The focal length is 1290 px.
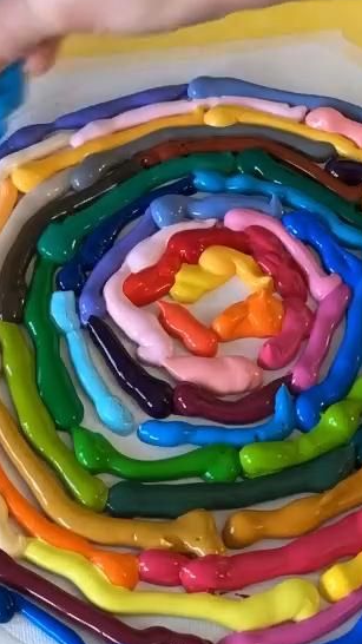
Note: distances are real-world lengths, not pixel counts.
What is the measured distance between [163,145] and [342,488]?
16cm

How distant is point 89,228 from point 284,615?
6.4 inches

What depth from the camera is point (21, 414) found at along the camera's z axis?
1.50ft

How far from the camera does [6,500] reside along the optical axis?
0.44 m

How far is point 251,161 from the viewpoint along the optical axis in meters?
0.51

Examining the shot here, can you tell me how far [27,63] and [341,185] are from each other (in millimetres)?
161

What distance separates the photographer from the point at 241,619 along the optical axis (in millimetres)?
427

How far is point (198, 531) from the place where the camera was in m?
0.44

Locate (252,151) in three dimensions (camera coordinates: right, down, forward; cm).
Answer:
(3, -7, 52)

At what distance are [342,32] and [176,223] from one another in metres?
0.13

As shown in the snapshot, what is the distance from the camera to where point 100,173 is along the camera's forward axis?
0.50 m

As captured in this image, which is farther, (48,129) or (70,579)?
(48,129)

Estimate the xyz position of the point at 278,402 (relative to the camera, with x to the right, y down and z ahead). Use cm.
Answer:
(4, 3, 47)

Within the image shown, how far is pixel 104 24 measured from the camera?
0.36 meters

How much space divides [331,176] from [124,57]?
10 centimetres

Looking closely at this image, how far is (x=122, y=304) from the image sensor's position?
1.57 ft

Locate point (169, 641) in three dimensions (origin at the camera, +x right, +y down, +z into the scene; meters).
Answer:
(0.00, 0.10, 0.42)

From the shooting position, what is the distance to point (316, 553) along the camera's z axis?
44cm

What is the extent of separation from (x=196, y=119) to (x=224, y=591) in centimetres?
19
